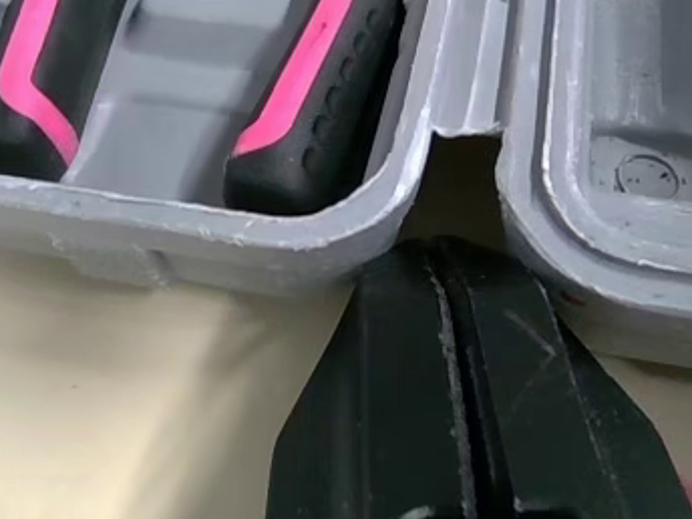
For this photo, is the surface at [435, 83] or the surface at [387, 421] closer to the camera?
The surface at [387, 421]
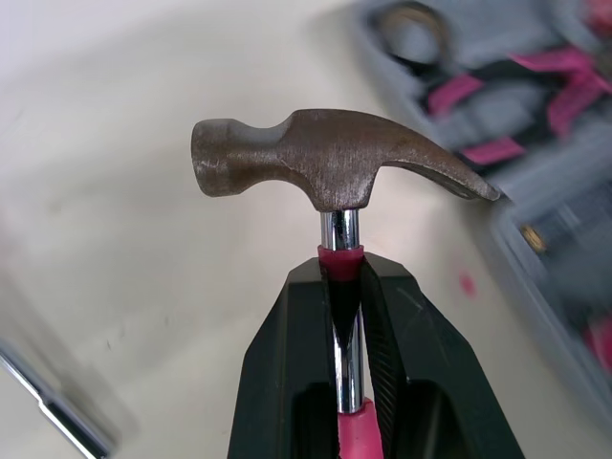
For this photo, is the surface at [422, 98] or the hammer at [325, 168] closer to the camera?
The hammer at [325, 168]
